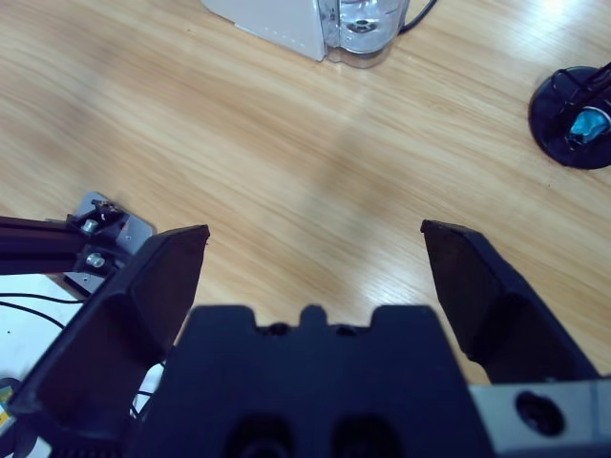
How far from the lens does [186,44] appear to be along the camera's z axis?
1.182ft

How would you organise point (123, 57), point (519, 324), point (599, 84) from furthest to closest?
point (123, 57) > point (599, 84) > point (519, 324)

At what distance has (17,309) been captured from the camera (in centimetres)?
37.7

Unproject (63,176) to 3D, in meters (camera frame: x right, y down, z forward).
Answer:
(-0.337, -0.088, 0.377)

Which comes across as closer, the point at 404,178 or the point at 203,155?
the point at 404,178

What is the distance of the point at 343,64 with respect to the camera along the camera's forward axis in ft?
1.081

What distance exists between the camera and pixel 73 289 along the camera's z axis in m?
0.364

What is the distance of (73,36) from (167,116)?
0.209 meters

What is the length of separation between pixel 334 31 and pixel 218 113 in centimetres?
16.2

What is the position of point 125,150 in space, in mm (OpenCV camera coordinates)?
(-242, -119, 365)

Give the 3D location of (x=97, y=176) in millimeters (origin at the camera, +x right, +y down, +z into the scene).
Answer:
(-282, -86, 369)

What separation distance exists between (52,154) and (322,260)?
0.401 m

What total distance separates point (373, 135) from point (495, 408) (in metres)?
0.315

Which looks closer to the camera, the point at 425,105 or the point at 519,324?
the point at 519,324

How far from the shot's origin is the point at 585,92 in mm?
279

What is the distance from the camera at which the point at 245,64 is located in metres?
0.347

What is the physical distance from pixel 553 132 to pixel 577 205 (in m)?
0.079

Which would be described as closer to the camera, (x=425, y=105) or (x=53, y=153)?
(x=425, y=105)

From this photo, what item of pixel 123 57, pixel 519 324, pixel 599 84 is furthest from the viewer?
pixel 123 57

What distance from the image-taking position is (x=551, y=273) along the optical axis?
0.286 m

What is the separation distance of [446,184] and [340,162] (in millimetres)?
118

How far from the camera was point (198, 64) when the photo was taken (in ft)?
1.170

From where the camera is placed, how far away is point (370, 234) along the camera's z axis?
0.314m
